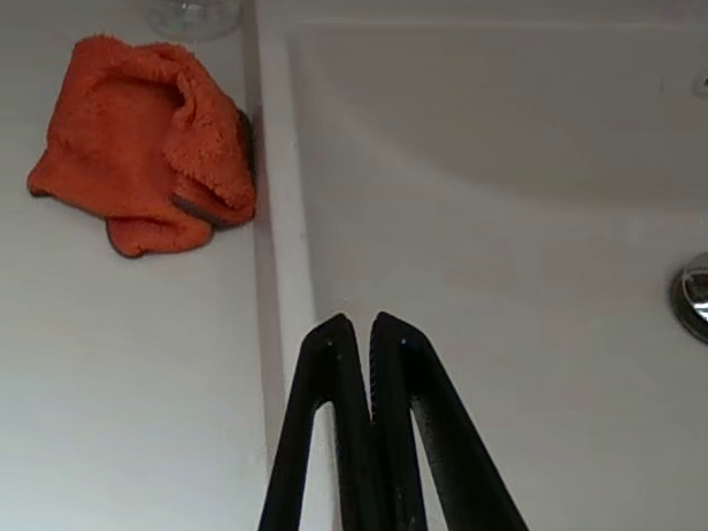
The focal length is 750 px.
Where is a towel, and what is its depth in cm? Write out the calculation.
Location: (145, 161)
Edge pixels: (120, 253), (191, 53)
Apparent size = √((191 - 120)² + (253 - 53)²) = 212 px
Real size ≈ 10.6 cm
Distance from the camera = focal length × real size / apparent size = 750 × 10.6 / 212 = 37.5 cm
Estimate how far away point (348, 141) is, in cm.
45.1
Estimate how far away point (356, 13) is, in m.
0.421
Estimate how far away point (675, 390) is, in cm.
43.2
